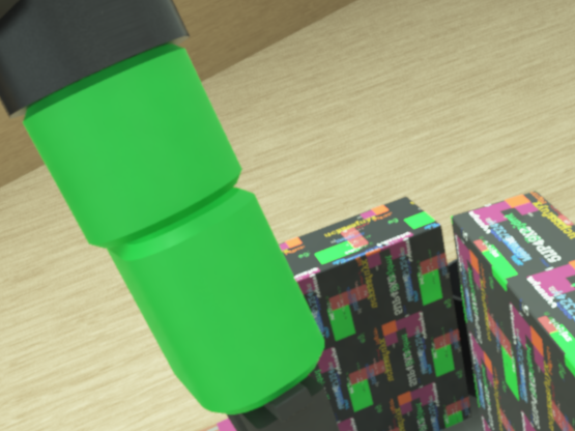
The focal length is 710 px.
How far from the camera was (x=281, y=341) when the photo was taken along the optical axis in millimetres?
222

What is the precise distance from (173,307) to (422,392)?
43.5cm

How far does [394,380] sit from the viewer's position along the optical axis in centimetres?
58.9

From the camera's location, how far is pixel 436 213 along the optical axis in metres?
2.244

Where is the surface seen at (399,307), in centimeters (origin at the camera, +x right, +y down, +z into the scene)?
(8.9, 7.3, 56.0)

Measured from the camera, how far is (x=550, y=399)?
0.348m

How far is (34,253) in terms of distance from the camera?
2705 millimetres

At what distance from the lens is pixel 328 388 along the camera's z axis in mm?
571

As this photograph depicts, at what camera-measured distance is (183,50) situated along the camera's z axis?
233mm

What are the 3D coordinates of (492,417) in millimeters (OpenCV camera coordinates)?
(140, 137, 478)

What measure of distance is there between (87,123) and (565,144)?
2460mm

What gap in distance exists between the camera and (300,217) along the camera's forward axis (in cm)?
244.4

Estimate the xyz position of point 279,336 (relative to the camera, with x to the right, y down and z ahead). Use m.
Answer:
(-0.003, 0.038, 0.222)

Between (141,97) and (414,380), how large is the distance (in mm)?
448

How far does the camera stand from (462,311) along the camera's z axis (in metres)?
0.608
